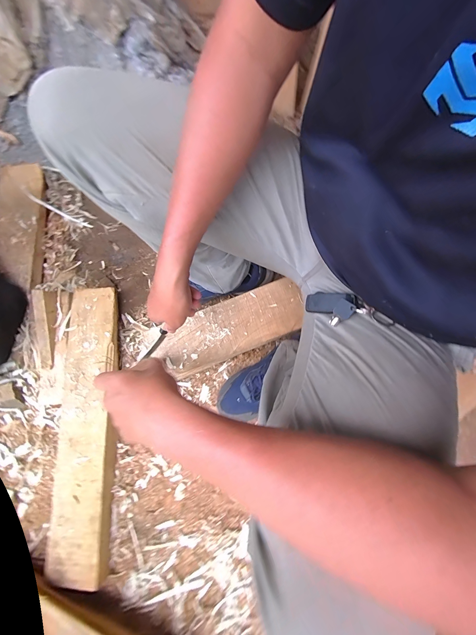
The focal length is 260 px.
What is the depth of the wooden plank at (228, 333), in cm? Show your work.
Edge pixels: (152, 356), (300, 294)
Real size: about 35.1 cm
Size in pixels = sqrt((300 - 152)^2 + (356 - 294)^2) = 160 px
Depth = focal length * real size / size in pixels = 260 * 35.1 / 160 = 57.0 cm
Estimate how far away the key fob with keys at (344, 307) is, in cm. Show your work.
Edge pixels: (307, 312), (384, 316)
Real size: about 10.4 cm
Size in pixels = sqrt((384 - 307)^2 + (316 - 312)^2) = 77 px
Depth = focal length * real size / size in pixels = 260 * 10.4 / 77 = 35.1 cm
